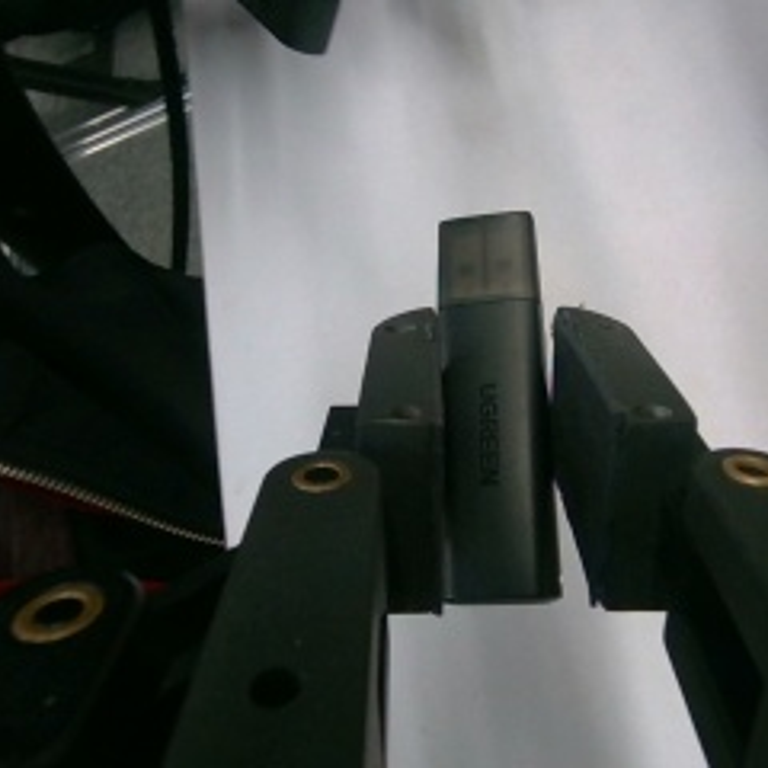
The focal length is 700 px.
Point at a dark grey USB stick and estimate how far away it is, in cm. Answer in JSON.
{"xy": [500, 513], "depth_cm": 8.7}
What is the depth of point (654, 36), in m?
0.248
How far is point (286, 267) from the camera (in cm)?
26.6
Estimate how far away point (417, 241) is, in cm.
25.2
